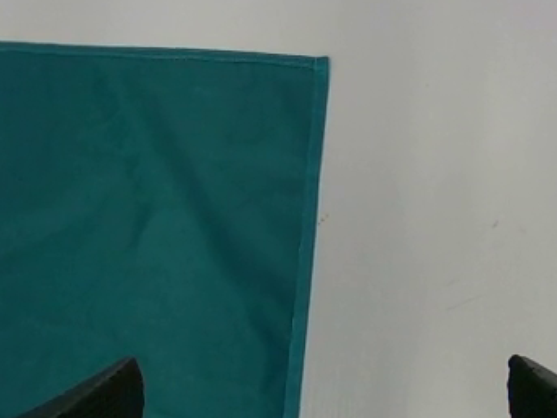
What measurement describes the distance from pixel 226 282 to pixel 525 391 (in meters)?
0.272

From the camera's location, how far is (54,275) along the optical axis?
40.2cm

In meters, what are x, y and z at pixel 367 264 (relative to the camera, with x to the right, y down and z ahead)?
(0.054, 0.033, 0.378)

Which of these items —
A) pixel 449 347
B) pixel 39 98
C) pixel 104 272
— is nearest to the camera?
pixel 449 347

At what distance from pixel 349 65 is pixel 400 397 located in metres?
0.209

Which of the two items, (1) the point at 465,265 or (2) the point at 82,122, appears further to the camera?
(2) the point at 82,122

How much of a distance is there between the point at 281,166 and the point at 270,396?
0.140 m

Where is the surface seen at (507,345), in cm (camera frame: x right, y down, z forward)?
(13.2, 7.9, 35.3)

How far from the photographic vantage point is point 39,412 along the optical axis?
10.5 centimetres

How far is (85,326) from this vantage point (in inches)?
15.41

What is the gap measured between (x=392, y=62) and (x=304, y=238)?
0.416ft

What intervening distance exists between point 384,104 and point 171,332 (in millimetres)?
192

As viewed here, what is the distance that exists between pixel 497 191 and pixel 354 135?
0.094 meters

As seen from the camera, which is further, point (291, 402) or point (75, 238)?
point (75, 238)

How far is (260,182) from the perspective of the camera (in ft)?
1.313

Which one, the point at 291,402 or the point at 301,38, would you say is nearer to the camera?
the point at 291,402

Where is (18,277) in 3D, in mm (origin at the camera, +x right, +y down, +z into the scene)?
(-161, 43, 406)

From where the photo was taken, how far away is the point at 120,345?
15.17 inches

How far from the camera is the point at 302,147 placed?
403 millimetres

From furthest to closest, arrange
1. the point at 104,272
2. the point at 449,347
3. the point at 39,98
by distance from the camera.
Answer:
the point at 39,98 → the point at 104,272 → the point at 449,347

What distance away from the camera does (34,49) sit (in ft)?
1.478

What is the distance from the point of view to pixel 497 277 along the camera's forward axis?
364mm

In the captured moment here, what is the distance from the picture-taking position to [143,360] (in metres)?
0.381
